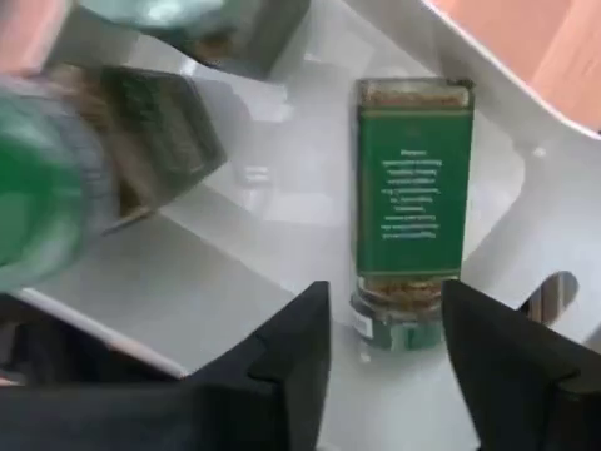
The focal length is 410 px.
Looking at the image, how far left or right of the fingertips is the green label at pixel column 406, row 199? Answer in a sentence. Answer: The left/right displacement of the green label at pixel column 406, row 199 relative to the tool tip is 1.4 centimetres to the right.
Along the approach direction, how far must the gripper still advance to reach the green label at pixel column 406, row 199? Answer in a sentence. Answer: Moving straight along its axis, the tool tip reaches the level of the green label at pixel column 406, row 199 after 5.4 centimetres.
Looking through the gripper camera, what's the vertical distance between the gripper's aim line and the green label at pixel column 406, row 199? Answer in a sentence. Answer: In gripper coordinates, the vertical delta from the gripper's pointing axis to the green label at pixel column 406, row 199 is 1.3 centimetres up.
